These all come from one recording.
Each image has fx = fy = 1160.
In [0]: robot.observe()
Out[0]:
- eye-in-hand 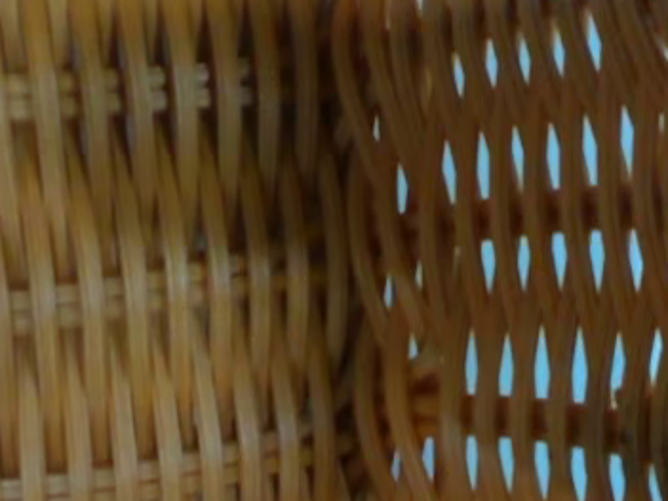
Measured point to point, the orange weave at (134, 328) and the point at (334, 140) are 4.6 cm apart.
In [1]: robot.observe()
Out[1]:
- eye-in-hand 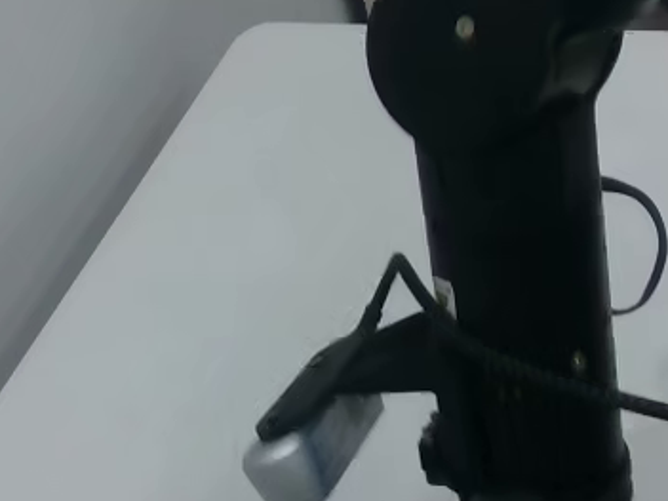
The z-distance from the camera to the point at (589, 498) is 42.5 cm.
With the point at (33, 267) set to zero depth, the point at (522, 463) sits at -47.5 cm.
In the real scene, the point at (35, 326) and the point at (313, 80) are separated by 29.2 cm, point to point.
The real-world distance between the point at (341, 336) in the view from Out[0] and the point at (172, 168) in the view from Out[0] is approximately 4.0 cm.
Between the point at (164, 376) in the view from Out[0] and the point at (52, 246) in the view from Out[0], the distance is 2.8 cm.
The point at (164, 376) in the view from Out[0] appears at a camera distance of 19.6 cm.
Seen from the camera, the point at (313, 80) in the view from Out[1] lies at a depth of 95.1 cm.
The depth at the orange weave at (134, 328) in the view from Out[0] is 19.4 cm.
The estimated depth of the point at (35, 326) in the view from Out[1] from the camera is 90.5 cm.
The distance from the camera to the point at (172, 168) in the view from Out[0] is 19.4 cm.
